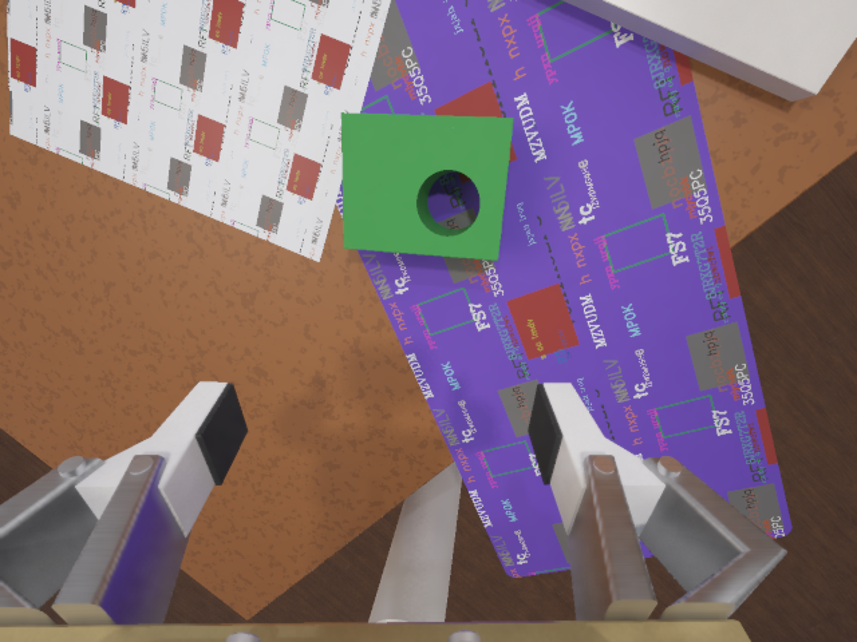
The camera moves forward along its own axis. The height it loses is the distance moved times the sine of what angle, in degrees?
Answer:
69
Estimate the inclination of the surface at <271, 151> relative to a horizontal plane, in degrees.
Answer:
0
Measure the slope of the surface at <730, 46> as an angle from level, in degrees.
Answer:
1
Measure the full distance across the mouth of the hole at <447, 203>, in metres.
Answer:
0.043
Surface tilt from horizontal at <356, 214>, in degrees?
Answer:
0
